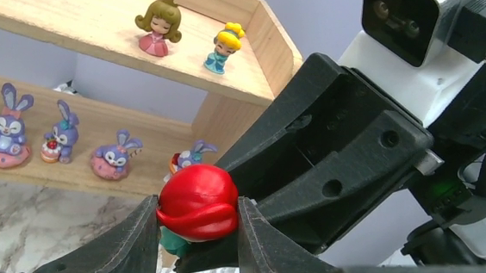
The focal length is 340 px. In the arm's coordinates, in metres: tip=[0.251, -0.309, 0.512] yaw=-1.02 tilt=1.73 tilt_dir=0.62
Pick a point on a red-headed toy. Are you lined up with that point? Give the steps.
Red-headed toy: pixel (198, 202)
Spot straight below the gripper: (199, 204)
Offset right in the picture ≈ -0.005 m
Offset up in the picture ≈ -0.011 m
Picture right, in the arm's axes = (cos(yaw), sin(yaw)) = (cos(-1.02), sin(-1.02)) = (0.523, -0.852)
Picture up, in the arm's axes = (-sin(yaw), cos(yaw)) = (0.852, 0.523)
Move = offset right × picture right + offset up × picture up = -0.005 × (0.523, -0.852) + (-0.011) × (0.852, 0.523) = (-0.012, -0.001) m
Goal = tip + move = (0.251, -0.309) + (-0.012, -0.001) = (0.239, -0.310) m
Length of the move = √((-0.012)² + (-0.001)²) = 0.012 m
Lined up (within 0.02 m)? 0.012 < 0.02, so yes
